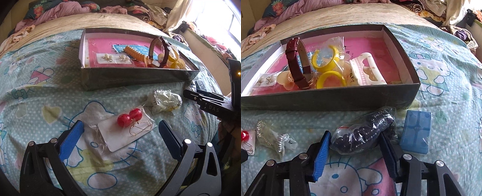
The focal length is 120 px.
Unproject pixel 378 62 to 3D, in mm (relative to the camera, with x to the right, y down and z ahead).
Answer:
(30, -62, 192)

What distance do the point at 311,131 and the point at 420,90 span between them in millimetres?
154

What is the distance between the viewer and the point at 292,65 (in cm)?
12.1

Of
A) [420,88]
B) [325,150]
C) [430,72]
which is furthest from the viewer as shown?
[430,72]

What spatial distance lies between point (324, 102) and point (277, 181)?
0.090 m

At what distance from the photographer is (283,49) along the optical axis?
271 millimetres

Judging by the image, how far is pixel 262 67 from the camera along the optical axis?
0.198 meters

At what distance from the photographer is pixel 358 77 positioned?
4.88 inches

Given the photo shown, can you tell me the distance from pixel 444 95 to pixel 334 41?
0.171m

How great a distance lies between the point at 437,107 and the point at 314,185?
176mm

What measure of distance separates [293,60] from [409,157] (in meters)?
0.154

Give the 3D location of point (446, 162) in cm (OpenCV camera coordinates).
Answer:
(9.3, 6.7, 8.5)

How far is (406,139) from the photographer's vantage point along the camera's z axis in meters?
0.097

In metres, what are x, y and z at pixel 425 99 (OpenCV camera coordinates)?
(0.087, 0.001, 0.141)

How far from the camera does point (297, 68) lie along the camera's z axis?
12.4cm

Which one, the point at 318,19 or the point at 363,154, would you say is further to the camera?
the point at 318,19

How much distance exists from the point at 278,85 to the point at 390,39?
0.228m

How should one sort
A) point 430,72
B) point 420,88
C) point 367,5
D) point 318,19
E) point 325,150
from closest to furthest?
point 325,150, point 420,88, point 430,72, point 318,19, point 367,5

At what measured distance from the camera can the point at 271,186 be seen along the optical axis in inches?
1.42

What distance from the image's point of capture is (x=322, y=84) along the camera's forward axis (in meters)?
0.131

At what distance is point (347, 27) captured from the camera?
25.3cm

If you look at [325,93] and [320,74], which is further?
[320,74]

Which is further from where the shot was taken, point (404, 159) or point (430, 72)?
point (430, 72)
